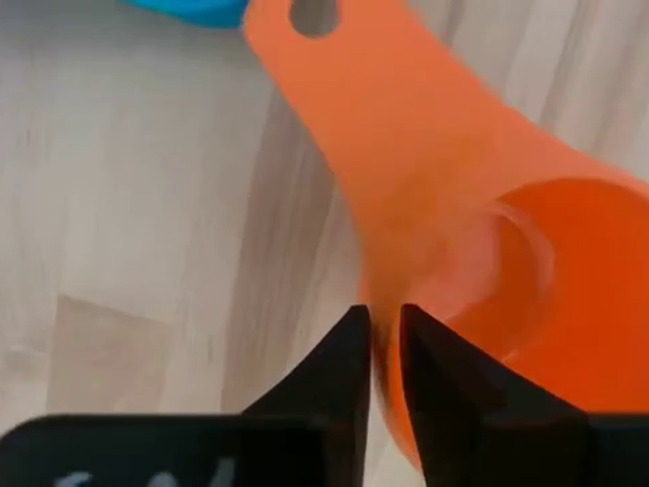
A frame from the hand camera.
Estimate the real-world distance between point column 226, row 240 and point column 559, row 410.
12.5 cm.
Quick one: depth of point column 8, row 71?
15.4 cm.
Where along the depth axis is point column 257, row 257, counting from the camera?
16.1 cm.
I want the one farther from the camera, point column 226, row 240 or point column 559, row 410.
Point column 226, row 240.
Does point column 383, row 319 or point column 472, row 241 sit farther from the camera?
Point column 472, row 241.
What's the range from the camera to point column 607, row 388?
11.5 cm.
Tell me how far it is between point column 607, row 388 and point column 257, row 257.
11.6 cm.
